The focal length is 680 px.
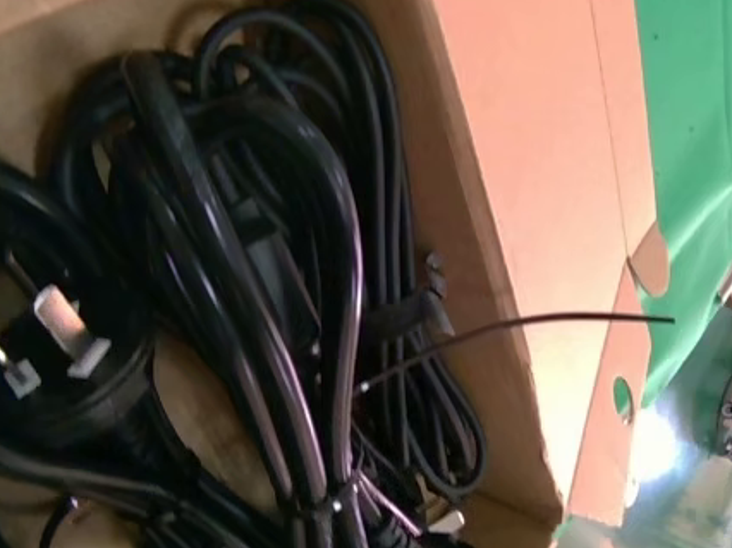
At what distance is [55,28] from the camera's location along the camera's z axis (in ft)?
0.522

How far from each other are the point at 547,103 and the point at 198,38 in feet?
0.500

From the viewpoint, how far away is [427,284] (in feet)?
0.724

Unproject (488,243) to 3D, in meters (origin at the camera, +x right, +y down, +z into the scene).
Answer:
(0.038, -0.010, 0.206)

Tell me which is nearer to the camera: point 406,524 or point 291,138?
point 291,138

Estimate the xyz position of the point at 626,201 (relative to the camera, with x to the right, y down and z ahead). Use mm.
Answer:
(149, -41, 375)

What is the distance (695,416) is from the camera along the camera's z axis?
2850 millimetres

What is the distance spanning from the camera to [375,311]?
0.208m

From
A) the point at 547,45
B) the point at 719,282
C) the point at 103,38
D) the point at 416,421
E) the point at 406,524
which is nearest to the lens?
the point at 103,38

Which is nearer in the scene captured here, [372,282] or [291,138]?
[291,138]

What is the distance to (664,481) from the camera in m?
2.758

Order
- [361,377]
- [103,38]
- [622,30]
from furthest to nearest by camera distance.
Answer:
[622,30], [361,377], [103,38]

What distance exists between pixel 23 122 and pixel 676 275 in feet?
1.380

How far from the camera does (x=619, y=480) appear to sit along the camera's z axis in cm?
32.1

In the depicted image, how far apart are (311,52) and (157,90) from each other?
0.183 ft

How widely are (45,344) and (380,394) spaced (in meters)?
0.110

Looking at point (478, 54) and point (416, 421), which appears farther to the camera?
point (416, 421)

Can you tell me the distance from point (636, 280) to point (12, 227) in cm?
35.0

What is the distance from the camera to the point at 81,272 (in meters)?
0.158

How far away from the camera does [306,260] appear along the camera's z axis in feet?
0.565

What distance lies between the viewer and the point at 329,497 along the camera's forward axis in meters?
0.171

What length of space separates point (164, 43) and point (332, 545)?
13.7 centimetres

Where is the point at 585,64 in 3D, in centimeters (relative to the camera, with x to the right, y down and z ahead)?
(10.5, -10.0, 31.5)
